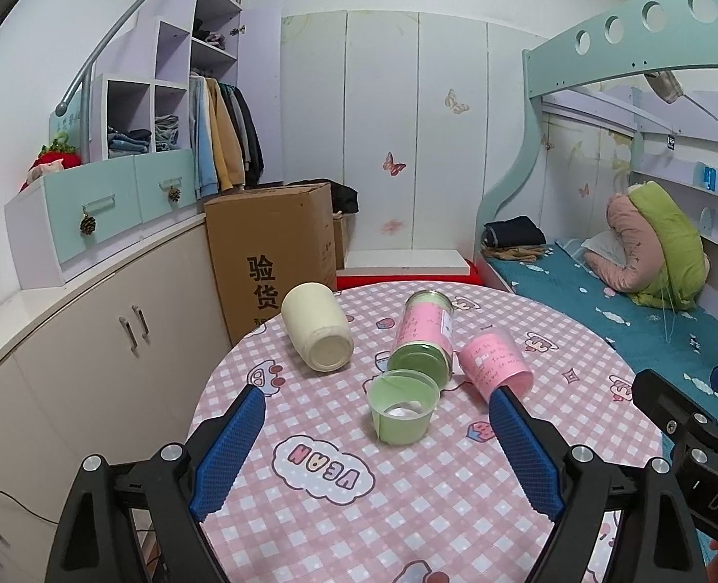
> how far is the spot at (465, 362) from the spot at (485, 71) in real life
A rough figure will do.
It comes to 1761 mm.
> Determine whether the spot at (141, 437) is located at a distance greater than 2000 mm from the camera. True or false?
False.
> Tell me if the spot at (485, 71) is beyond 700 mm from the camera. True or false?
True.
